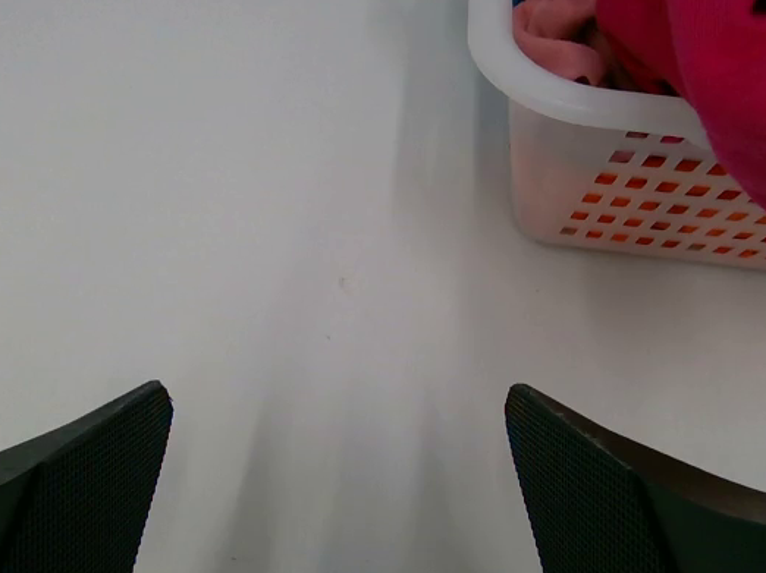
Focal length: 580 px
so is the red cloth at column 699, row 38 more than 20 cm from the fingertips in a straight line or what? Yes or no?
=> no
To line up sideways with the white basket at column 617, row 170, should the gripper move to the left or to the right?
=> right
